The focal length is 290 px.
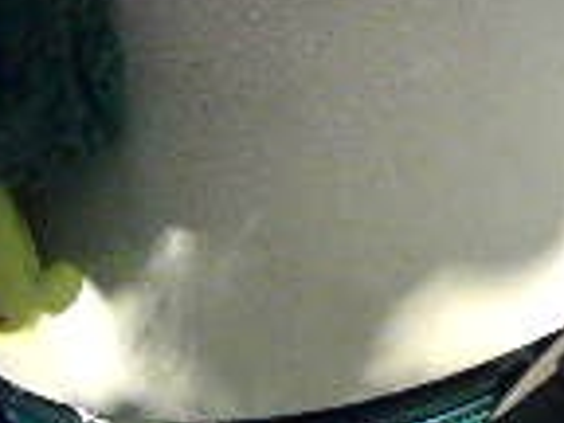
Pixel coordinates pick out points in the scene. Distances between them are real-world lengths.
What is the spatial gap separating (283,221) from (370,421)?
19.7 centimetres

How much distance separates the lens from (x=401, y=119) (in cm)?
10.0

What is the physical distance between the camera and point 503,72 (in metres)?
0.090

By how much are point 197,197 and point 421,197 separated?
8.4 cm

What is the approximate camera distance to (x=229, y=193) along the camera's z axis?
0.111 metres

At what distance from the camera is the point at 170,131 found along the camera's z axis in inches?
4.14

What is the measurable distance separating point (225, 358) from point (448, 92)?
0.148m

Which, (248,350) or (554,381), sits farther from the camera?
(554,381)

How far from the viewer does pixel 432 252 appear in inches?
4.60

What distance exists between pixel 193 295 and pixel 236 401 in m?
0.063

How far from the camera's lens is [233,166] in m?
0.108

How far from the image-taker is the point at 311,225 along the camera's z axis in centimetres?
11.4

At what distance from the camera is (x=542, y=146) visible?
3.89 inches

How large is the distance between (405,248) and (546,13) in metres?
0.132

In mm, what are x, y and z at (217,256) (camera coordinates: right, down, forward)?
(-25, 17, 118)

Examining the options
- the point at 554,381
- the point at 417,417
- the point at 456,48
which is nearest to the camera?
the point at 456,48

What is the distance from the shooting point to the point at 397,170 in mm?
106

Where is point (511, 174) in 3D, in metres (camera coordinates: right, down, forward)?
(0.101, -0.016, 0.104)

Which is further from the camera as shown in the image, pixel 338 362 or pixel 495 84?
pixel 338 362

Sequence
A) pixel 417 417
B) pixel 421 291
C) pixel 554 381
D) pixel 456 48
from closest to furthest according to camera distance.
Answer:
pixel 456 48 < pixel 421 291 < pixel 417 417 < pixel 554 381

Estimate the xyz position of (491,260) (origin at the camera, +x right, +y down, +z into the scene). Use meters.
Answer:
(0.098, 0.027, 0.118)

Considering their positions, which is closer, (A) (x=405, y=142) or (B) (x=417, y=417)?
(A) (x=405, y=142)

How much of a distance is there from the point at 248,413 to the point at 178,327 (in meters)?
0.060
